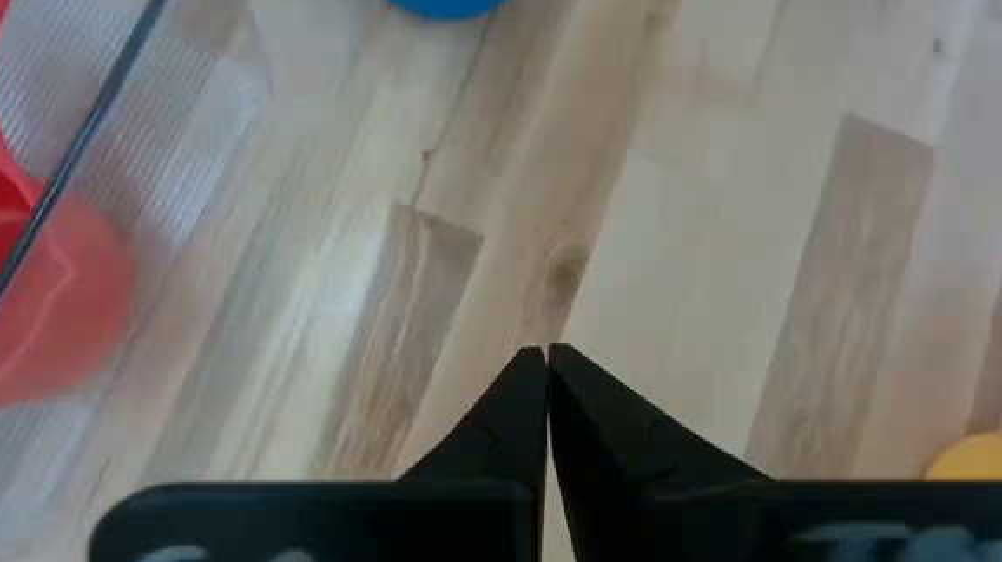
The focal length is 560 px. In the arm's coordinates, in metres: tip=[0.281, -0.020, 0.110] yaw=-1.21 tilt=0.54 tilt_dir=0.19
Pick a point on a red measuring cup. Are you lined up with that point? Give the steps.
Red measuring cup: at (54, 328)
Spot straight below the gripper: (490, 373)
Offset right in the picture ≈ -0.140 m
Offset up in the picture ≈ 0.013 m
Picture right, in the arm's axes = (cos(yaw), sin(yaw)) = (cos(-1.21), sin(-1.21)) = (0.353, -0.936)
Picture up, in the arm's axes = (-sin(yaw), cos(yaw)) = (0.936, 0.353)
Move = offset right × picture right + offset up × picture up = -0.140 × (0.353, -0.936) + 0.013 × (0.936, 0.353) = (-0.037, 0.136) m
Target = tip + move = (0.281, -0.020) + (-0.037, 0.136) = (0.244, 0.116) m
Length of the move = √((-0.037)² + 0.136²) = 0.141 m
Lined up (within 0.02 m)? 0.141 ≥ 0.02, so no
